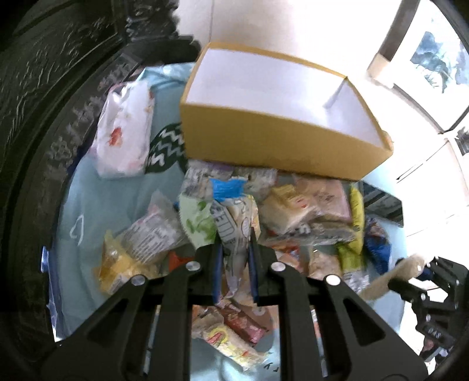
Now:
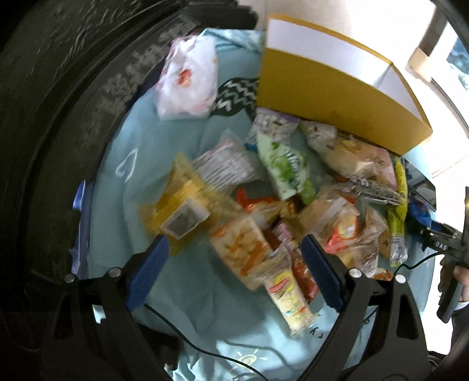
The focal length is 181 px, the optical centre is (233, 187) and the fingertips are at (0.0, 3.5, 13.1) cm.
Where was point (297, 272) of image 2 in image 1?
[233, 325]
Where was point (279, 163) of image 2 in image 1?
[204, 226]
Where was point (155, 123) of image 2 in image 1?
[97, 184]
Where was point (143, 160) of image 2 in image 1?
[90, 223]
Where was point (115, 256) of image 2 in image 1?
[82, 308]
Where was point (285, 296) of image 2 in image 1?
[221, 346]
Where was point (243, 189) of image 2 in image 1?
[174, 253]
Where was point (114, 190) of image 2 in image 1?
[71, 252]
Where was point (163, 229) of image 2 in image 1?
[109, 294]
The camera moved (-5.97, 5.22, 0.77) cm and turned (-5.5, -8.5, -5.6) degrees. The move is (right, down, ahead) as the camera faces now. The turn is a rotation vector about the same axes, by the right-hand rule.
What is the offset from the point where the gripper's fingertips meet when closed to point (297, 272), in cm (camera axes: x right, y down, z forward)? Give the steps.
Same point in image 1: (233, 325)
Lens distortion: too large to triangulate
Estimated depth ≈ 17.4 cm
Right of the camera ≈ 7.0 cm
Down from the camera ≈ 9.3 cm
From the fingertips = (right, down, depth) - fingertips = (7.0, 9.3, 17.4) - (0.0, 3.5, 13.1) = (7.0, 5.8, 4.3) cm
Would the fingertips close on that exact spot? no
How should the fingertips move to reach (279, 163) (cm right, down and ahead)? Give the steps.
Same point in image 1: (204, 226)
Lens distortion: small
Corrected for the turn = (204, 226) rotated by (5.5, 8.5, 5.6) degrees = (229, 206)
Disparity in x = 229 - 279 = -50 px
Pixels from centre = 229 - 233 = -4 px
Depth = (focal length · move right - pixels from centre · move ahead) / disparity = (181 · (-5.97) - (-4) · 0.77) / (-50) = (-1080.57 - (-3.08)) / (-50) = -1077.49 / (-50) = 21.5 cm
Right of the camera = (x - centre x) · depth / focal length = (279 - 233) · 21.5 / 181 = 5.5 cm
Down from the camera = (y - centre y) · depth / focal length = (163 - 187) · 21.5 / 181 = -2.9 cm
From the fingertips = (right, down, depth) - fingertips = (5.5, -2.9, 21.5) - (0.0, 3.5, 13.1) = (5.5, -6.4, 8.4) cm
Would the fingertips close on that exact spot? no
